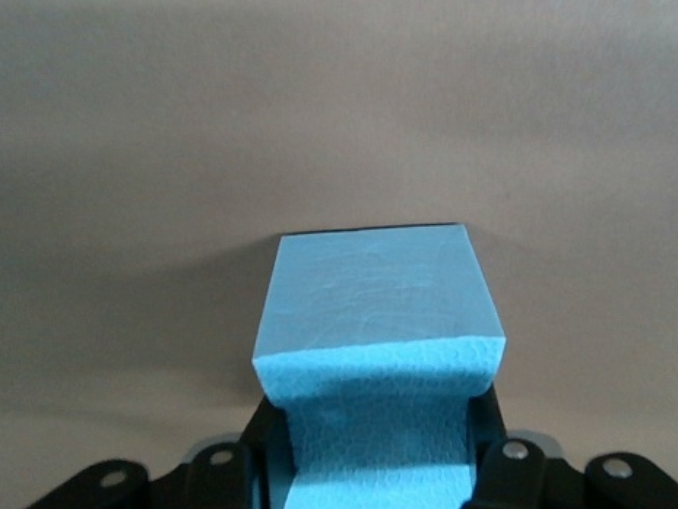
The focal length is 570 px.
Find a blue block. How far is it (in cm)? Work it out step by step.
Position in the image: (382, 334)
Edges: (263, 385), (495, 370)
Span in pixels = √((495 − 263)² + (385 − 370)²) = 232 px
Real span ≈ 5.5 cm
Distance from the camera = focal length × real span / span in pixels = 570 × 5.5 / 232 = 13.5 cm
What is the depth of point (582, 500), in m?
0.106
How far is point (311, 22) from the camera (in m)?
0.165
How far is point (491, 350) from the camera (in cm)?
13.4
